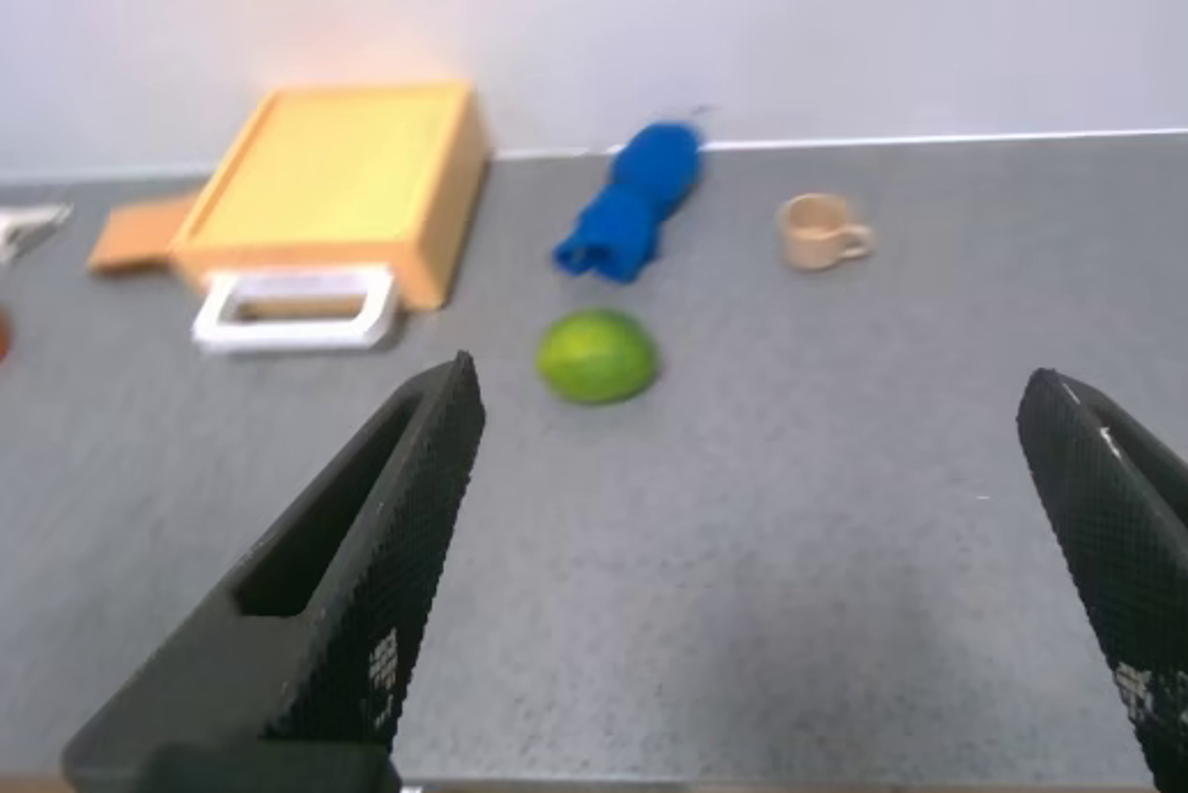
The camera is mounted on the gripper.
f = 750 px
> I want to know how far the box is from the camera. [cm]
60.0
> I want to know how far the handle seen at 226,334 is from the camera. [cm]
55.9
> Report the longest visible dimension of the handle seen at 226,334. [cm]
15.3
